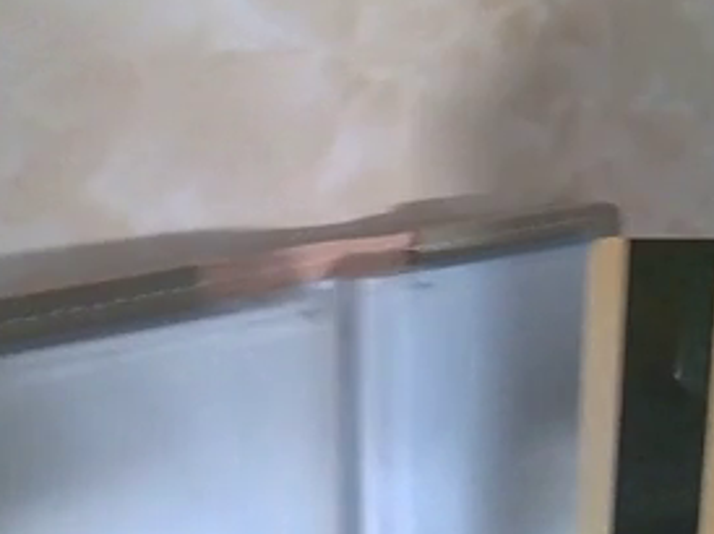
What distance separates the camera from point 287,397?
0.152m

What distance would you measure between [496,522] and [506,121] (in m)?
0.071

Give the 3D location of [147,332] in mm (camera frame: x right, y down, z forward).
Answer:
(-28, 9, 136)

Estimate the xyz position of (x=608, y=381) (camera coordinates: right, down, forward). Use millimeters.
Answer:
(37, 17, 158)

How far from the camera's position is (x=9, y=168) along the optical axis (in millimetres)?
121

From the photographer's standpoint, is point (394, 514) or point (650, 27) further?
point (650, 27)

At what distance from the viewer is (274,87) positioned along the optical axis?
0.150 metres

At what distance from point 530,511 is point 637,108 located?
84 mm

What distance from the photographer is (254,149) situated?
148mm

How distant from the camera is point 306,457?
0.155 m

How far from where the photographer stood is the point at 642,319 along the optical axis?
15.5 cm

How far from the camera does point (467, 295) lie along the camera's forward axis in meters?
0.177

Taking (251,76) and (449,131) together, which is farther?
(449,131)

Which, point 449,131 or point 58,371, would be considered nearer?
point 58,371

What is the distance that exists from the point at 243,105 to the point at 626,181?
10.1cm

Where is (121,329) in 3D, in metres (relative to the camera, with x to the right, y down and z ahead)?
(-0.031, 0.008, 0.133)

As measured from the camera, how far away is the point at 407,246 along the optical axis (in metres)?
0.172

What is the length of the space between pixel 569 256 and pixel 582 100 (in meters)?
0.030

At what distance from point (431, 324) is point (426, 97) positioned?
0.120ft

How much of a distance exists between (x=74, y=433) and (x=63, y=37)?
49mm

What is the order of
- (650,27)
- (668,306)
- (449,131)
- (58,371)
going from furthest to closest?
(650,27), (449,131), (668,306), (58,371)

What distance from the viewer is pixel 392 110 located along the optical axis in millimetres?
167

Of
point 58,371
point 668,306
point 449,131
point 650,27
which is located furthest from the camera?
point 650,27
